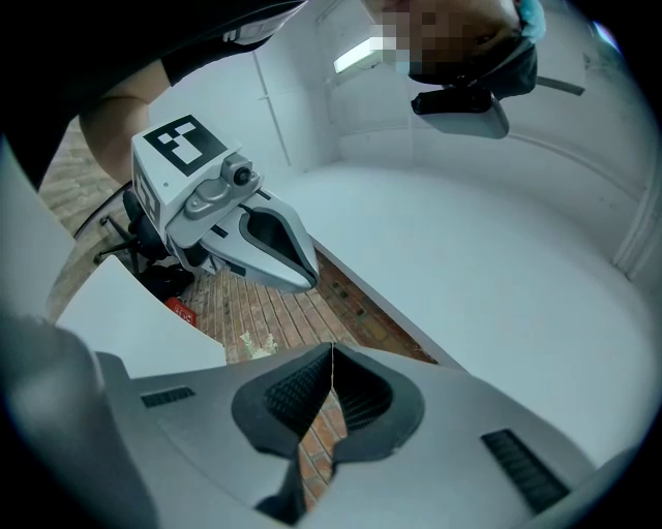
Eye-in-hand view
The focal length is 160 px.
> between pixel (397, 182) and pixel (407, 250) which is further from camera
Pixel (397, 182).
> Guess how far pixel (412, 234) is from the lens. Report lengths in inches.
Approx. 26.1in.
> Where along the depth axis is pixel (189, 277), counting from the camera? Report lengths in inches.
Approx. 42.0in.
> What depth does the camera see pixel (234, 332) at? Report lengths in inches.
Approx. 25.5in.
